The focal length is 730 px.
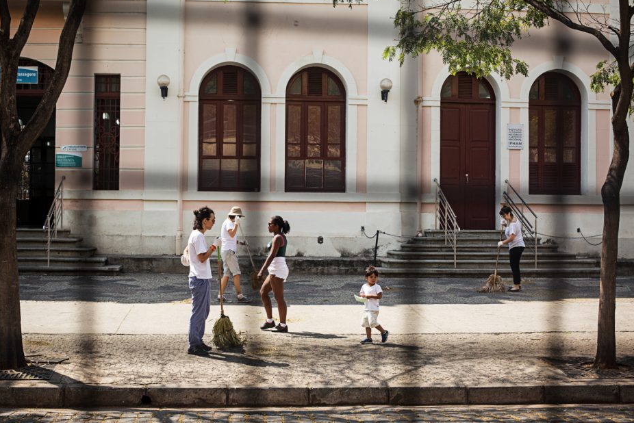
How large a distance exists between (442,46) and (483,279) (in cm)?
543

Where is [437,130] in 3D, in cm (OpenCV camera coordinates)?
(190, -127, 1146)

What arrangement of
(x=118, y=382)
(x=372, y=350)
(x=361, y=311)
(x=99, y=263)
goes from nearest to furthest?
(x=118, y=382)
(x=372, y=350)
(x=361, y=311)
(x=99, y=263)

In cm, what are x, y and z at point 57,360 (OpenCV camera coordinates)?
(-199, 114, 554)

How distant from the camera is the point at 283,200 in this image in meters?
8.08

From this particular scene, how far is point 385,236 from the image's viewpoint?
12308 millimetres

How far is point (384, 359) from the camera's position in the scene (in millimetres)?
5854

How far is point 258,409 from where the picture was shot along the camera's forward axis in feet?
15.6

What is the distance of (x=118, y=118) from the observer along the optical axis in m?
11.8

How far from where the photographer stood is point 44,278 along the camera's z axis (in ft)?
34.1

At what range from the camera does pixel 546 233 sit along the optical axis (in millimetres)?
11692

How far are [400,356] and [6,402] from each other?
2.96 meters

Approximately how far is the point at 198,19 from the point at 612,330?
14.3 ft

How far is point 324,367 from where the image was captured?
218 inches

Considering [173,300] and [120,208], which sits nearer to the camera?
[173,300]

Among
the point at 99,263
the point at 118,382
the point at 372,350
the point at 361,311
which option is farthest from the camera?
the point at 99,263

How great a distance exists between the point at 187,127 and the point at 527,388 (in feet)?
24.5

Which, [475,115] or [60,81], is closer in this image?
[60,81]

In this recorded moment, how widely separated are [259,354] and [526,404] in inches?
84.3

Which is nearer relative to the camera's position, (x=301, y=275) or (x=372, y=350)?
(x=372, y=350)

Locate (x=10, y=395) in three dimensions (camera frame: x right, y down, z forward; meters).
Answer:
(-2.02, 1.21, 4.77)

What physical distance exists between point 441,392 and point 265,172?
194 cm

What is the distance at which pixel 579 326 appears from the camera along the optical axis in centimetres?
738
